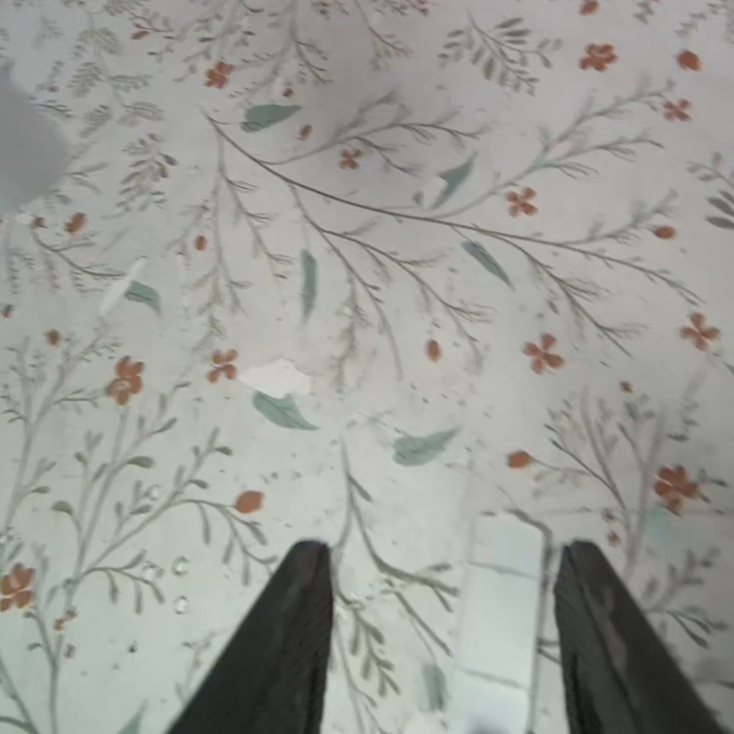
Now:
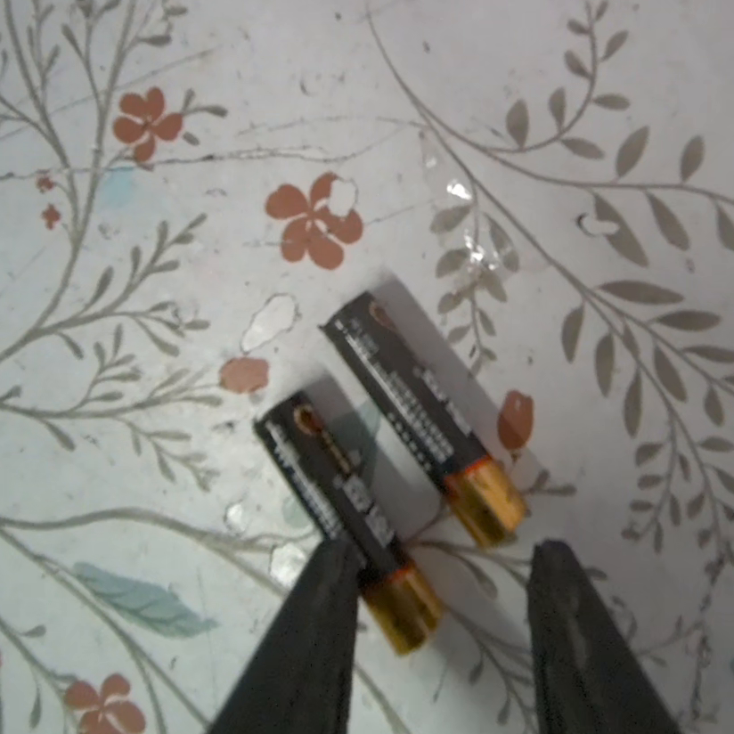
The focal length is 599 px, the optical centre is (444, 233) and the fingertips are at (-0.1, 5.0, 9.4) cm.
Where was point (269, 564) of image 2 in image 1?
out of view
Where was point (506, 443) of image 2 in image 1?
out of view
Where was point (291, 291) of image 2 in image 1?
out of view
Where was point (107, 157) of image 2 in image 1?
[649, 504]
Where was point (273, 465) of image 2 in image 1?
out of view
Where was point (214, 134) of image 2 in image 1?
[719, 497]
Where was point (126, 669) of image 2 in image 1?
out of view
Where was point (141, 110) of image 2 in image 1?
[671, 477]
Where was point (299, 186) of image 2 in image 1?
out of view
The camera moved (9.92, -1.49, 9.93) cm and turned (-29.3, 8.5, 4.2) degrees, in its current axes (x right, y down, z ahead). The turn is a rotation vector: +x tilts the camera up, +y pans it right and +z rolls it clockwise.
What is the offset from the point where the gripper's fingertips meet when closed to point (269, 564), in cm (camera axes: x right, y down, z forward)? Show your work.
Same point in image 1: out of view, so can't triangulate
Depth ≈ 10.8 cm
Right of the camera ≈ -3.2 cm
Down from the camera ≈ 5.6 cm
From the fingertips = (right, down, depth) - fingertips = (-3.2, 5.6, 10.8) - (-0.1, 5.0, 9.4) = (-3.1, 0.6, 1.4) cm
Between the fingers? maybe
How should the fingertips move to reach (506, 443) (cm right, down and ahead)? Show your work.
Same point in image 1: out of view, so can't triangulate
Depth ≈ 10.3 cm
Right of the camera ≈ 1.1 cm
Down from the camera ≈ 3.4 cm
From the fingertips = (right, down, depth) - fingertips = (1.1, 3.4, 10.3) - (-0.1, 5.0, 9.4) = (1.2, -1.6, 0.9) cm
Between the fingers? no
